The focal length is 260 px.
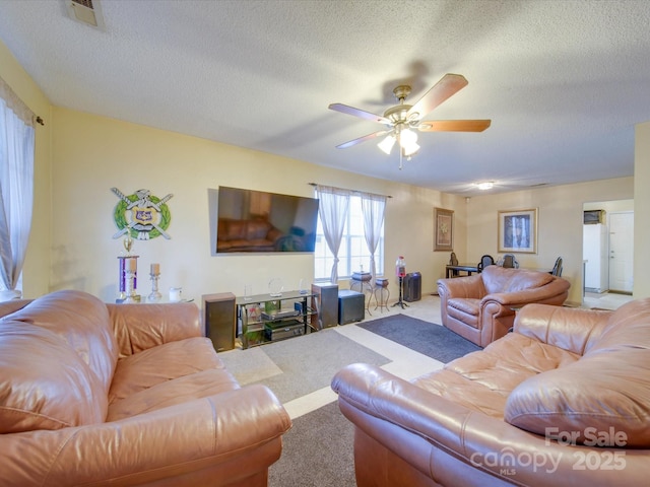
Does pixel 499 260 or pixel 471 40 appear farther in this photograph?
pixel 499 260

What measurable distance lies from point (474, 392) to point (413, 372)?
4.02ft

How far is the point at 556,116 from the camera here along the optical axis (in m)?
2.57

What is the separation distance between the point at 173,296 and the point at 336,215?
2692 millimetres

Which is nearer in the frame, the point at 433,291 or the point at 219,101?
the point at 219,101

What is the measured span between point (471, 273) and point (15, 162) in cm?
746

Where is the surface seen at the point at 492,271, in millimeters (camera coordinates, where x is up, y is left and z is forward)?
(-436, -2606, 4098)

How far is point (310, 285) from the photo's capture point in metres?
4.29

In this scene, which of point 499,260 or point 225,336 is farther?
point 499,260

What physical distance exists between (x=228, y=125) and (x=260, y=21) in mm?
1530

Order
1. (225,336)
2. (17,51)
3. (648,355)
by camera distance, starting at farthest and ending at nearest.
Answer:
(225,336) → (17,51) → (648,355)

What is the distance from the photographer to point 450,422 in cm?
86

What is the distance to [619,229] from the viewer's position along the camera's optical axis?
6.42 meters

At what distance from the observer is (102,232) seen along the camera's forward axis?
9.23 feet

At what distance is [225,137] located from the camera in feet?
10.7

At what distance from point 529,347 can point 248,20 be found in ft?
9.35

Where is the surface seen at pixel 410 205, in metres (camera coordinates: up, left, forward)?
(0.85, -1.92, 5.86)

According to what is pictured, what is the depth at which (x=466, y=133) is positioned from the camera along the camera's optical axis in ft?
9.89

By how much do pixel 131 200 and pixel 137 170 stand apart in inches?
13.7

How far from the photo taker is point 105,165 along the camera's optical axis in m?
2.83

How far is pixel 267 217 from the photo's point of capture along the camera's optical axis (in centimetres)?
375

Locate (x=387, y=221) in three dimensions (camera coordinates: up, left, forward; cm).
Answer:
(45, -129, 543)

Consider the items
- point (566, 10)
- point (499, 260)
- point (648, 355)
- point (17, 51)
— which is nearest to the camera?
point (648, 355)
